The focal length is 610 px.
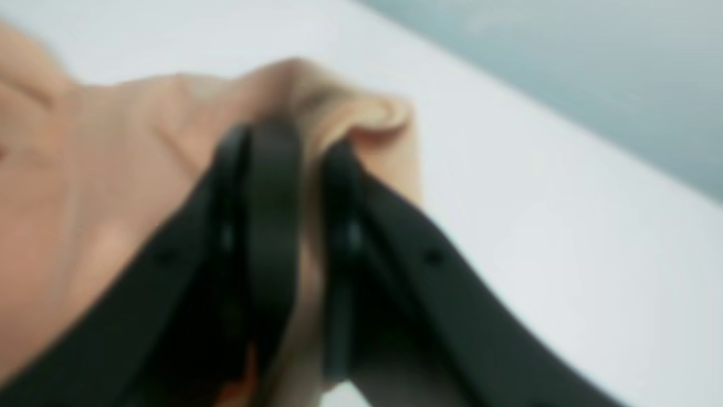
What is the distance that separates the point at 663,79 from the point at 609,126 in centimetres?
7.0

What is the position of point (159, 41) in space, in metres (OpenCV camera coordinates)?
(-0.150, -0.120, 0.435)

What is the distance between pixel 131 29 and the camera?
43.3 centimetres

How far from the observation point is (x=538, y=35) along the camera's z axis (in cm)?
59.5

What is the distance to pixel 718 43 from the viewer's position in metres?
0.54

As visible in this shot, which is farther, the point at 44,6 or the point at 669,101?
the point at 669,101

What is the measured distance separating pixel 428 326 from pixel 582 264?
400mm

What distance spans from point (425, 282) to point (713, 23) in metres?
0.56

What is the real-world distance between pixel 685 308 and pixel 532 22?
288mm

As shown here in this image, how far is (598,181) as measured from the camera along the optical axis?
19.40 inches

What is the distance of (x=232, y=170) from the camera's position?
10.2cm

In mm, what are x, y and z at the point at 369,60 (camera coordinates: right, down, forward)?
(5, -115, 489)

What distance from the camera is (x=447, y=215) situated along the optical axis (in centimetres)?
43.2

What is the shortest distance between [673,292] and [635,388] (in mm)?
90

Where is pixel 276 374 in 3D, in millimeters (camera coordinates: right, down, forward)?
(-14, 28, 100)

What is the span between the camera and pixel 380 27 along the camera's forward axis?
1.683 feet

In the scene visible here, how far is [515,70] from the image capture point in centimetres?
62.7

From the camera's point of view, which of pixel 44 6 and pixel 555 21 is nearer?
pixel 44 6

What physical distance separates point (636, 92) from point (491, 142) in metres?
0.20

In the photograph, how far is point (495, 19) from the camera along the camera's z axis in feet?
1.96
